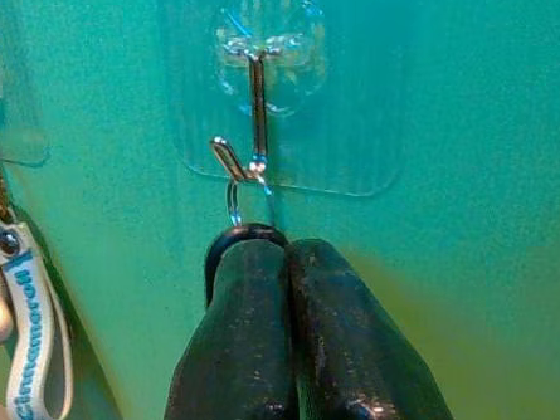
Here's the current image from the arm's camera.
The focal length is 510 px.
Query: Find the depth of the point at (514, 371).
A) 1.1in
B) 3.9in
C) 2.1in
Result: B
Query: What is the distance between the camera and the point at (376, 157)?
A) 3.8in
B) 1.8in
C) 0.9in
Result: A
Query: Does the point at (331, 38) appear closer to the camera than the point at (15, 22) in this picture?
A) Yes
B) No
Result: A
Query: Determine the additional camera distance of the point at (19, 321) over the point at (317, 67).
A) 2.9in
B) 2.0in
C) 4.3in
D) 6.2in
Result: B
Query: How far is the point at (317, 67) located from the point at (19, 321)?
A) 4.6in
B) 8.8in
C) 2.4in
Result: A
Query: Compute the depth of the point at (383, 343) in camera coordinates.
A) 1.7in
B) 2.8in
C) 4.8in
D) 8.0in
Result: B
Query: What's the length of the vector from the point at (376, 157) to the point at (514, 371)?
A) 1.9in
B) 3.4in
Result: A
